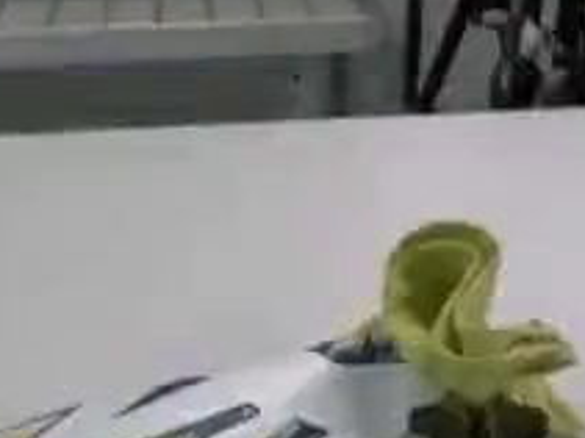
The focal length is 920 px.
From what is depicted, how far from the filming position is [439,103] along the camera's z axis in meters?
1.492

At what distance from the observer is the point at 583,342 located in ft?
1.235

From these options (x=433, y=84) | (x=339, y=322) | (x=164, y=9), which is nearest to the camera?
(x=339, y=322)

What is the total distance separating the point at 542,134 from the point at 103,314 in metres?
0.309

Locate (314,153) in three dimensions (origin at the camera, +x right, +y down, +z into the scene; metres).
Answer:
(0.015, -0.040, 0.557)

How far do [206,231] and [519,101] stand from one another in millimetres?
803

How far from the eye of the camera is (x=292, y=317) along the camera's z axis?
402 millimetres

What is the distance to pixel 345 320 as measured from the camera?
1.305 feet

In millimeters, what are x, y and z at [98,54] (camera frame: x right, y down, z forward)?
(-203, -177, 1015)

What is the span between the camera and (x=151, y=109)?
1.420 meters

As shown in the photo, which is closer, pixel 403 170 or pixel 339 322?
pixel 339 322

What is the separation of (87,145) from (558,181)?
0.927 feet

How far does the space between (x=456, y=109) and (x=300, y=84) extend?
26.7 cm

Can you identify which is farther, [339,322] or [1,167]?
[1,167]

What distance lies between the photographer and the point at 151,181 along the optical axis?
525mm

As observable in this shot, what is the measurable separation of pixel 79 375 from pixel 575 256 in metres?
0.236

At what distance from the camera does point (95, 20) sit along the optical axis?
1.056 meters

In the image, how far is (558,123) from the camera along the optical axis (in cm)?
59.6

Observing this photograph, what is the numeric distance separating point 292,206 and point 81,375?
0.165m

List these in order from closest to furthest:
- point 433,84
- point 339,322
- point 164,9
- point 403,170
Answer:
point 339,322, point 403,170, point 164,9, point 433,84

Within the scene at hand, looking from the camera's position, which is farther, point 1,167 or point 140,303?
point 1,167

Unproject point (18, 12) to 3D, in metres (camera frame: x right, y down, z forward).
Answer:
(-0.305, -0.235, 1.082)

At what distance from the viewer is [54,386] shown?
0.365 meters
